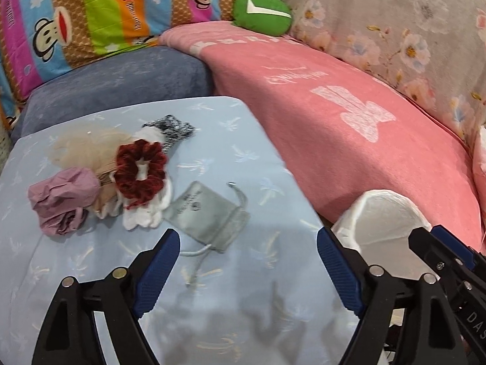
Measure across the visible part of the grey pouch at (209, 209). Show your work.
Physical span ~ 9.3 cm
Endpoints: (185, 190), (239, 233)
Span in pixels = sqrt((239 - 185)**2 + (233 - 190)**2) = 69 px
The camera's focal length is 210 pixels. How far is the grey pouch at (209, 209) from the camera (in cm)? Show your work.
Distance from the camera = focal length * physical span / span in pixels = 210 * 9.3 / 69 = 28.3 cm
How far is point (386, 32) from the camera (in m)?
0.610
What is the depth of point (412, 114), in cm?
59.7
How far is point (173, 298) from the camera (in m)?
0.188
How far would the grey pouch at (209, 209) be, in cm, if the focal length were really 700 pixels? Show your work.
Distance from the camera = focal length * physical span / span in pixels = 700 * 9.3 / 69 = 94.3 cm
